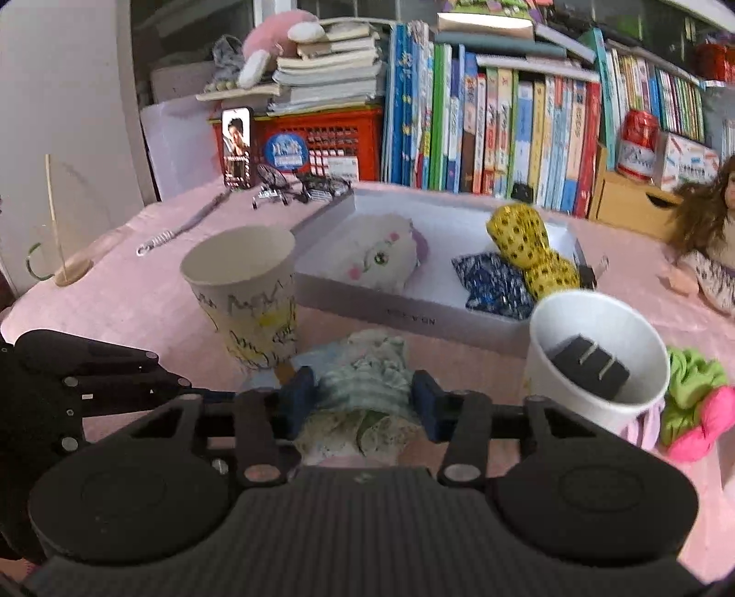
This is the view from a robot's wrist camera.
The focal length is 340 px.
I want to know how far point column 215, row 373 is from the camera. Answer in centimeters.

23.3 centimeters.

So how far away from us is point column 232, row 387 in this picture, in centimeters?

22.3 centimeters.

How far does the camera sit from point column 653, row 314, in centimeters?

26.2 centimeters.

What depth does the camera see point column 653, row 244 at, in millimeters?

387 millimeters.

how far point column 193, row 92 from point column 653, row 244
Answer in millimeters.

897 millimeters.

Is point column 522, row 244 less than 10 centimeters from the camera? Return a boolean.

False

